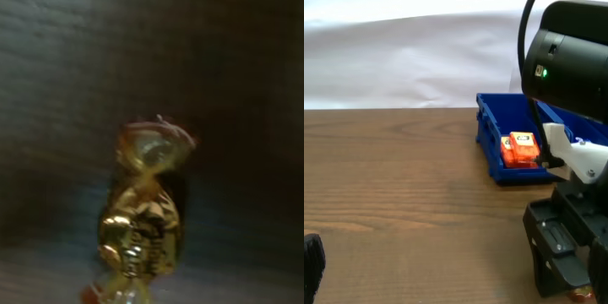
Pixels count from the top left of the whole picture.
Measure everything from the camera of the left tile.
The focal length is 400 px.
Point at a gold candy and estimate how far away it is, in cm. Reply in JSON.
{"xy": [139, 229], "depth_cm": 9.1}
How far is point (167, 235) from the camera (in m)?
0.09
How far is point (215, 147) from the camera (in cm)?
10.1
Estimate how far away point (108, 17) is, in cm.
9.1
